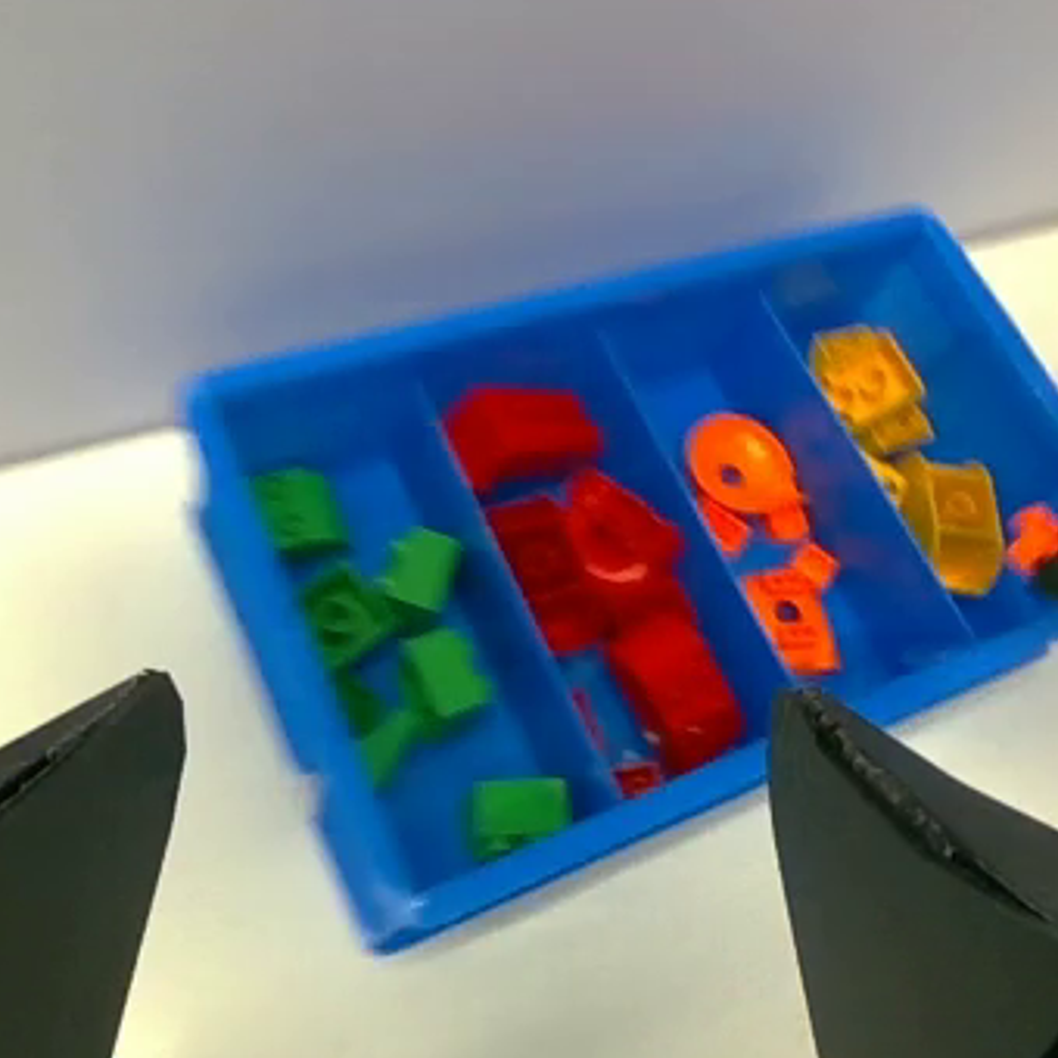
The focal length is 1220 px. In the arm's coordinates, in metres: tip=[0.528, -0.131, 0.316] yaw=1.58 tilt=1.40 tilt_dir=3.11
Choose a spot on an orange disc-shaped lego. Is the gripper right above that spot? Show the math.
Orange disc-shaped lego: pixel (742, 465)
Spot straight below the gripper: (296, 1045)
Error right in the image ≈ 0.169 m
Error up in the image ≈ 0.247 m
Image right, in the arm's axes = (cos(yaw), sin(yaw)) = (cos(1.58), sin(1.58)) = (-0.009, 1.000)
Image up, in the arm's axes = (-sin(yaw), cos(yaw)) = (-1.000, -0.009)
Move = error right × image right + error up × image up = 0.169 × (-0.009, 1.000) + 0.247 × (-1.000, -0.009) = (-0.249, 0.167) m
Target = tip + move = (0.528, -0.131) + (-0.249, 0.167) = (0.279, 0.036) m
Distance to move = √((-0.249)² + 0.167²) = 0.300 m
Lined up (within 0.02 m)? 0.300 ≥ 0.02, so no
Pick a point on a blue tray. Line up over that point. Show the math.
Blue tray: pixel (670, 346)
Spot straight below the gripper: (296, 1045)
Error right in the image ≈ 0.131 m
Error up in the image ≈ 0.289 m
Image right, in the arm's axes = (cos(yaw), sin(yaw)) = (cos(1.58), sin(1.58)) = (-0.009, 1.000)
Image up, in the arm's axes = (-sin(yaw), cos(yaw)) = (-1.000, -0.009)
Move = error right × image right + error up × image up = 0.131 × (-0.009, 1.000) + 0.289 × (-1.000, -0.009) = (-0.290, 0.128) m
Target = tip + move = (0.528, -0.131) + (-0.290, 0.128) = (0.238, -0.003) m
Distance to move = √((-0.290)² + 0.128²) = 0.317 m
Lined up already (within 0.02 m)? 0.317 ≥ 0.02, so no
